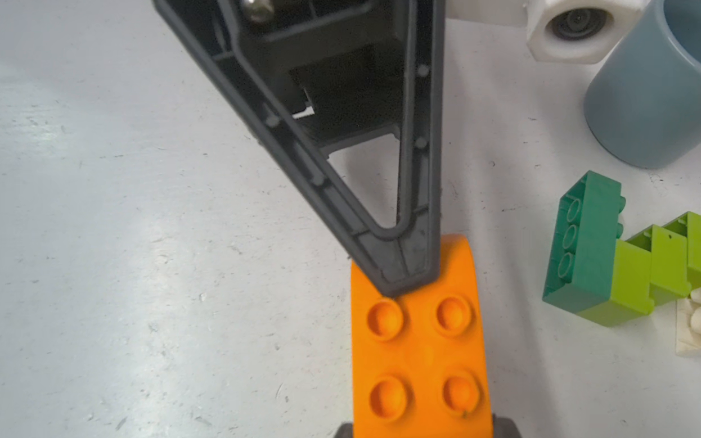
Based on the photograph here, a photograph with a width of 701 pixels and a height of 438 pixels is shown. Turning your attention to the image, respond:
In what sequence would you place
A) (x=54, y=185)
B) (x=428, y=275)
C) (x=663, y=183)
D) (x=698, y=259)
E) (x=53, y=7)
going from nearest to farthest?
(x=428, y=275) → (x=698, y=259) → (x=54, y=185) → (x=663, y=183) → (x=53, y=7)

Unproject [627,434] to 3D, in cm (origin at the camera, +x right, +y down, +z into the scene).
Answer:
(13.4, 9.8, 16.7)

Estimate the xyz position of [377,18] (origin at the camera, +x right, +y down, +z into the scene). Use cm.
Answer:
(0.8, -4.6, 9.3)

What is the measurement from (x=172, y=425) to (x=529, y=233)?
0.194 metres

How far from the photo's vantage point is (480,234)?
0.669 ft

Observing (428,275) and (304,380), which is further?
(304,380)

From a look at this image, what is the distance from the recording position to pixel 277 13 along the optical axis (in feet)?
0.300

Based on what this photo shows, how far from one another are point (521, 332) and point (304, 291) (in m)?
0.112

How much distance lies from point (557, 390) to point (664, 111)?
5.80 inches

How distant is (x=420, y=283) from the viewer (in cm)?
8.9

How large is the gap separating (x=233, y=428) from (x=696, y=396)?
0.228 metres

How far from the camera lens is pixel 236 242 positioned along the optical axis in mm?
196

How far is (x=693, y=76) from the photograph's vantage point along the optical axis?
6.46 inches

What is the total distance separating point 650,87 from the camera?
0.180 metres

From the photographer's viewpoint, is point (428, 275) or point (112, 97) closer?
point (428, 275)

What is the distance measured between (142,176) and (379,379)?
6.87 inches

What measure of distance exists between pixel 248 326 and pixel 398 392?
0.366 ft

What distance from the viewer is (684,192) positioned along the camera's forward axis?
0.734 ft

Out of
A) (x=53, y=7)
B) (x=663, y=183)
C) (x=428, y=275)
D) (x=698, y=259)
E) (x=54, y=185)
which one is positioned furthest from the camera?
(x=53, y=7)

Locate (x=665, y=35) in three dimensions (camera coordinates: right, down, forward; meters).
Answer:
(0.155, -0.085, 0.168)

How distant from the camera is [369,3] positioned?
88 mm

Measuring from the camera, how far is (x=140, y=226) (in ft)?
0.648
